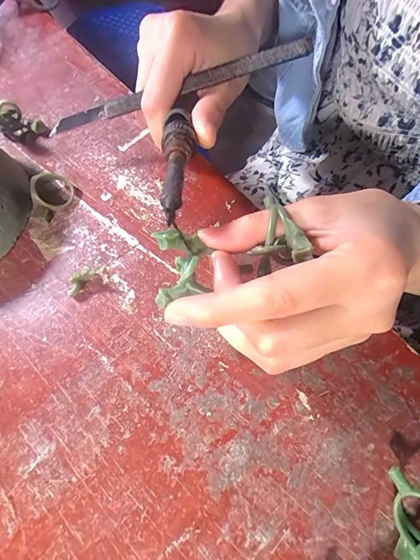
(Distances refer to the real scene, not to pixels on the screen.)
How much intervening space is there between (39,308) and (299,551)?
0.178 metres

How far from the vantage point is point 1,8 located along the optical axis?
0.299 metres

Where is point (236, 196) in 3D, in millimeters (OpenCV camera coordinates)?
(17, -55, 213)

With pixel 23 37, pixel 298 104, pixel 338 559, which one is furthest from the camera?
pixel 298 104

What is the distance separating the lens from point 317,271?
116 mm

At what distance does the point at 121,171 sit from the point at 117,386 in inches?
5.68

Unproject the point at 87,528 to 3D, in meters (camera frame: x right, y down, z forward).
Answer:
(-0.055, 0.112, 0.145)

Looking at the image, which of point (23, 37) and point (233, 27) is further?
point (23, 37)

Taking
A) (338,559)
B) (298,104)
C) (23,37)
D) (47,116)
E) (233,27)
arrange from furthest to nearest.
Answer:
(298,104), (23,37), (47,116), (233,27), (338,559)

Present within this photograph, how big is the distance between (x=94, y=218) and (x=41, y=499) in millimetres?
155

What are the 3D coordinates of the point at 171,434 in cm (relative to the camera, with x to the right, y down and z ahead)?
(-1.9, 7.6, 15.9)

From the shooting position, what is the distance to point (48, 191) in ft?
0.718

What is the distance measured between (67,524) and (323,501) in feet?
0.381

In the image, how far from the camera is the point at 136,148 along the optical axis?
23.3 cm

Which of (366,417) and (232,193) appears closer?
(366,417)

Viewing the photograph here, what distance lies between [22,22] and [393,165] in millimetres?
363

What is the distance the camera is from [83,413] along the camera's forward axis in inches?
6.48

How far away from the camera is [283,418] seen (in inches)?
6.28

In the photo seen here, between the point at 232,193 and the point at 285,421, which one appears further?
the point at 232,193

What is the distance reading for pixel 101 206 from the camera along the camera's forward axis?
8.46 inches

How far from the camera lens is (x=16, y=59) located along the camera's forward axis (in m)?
0.275

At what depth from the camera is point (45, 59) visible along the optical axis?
27.6 centimetres

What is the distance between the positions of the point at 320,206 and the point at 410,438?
0.119 m
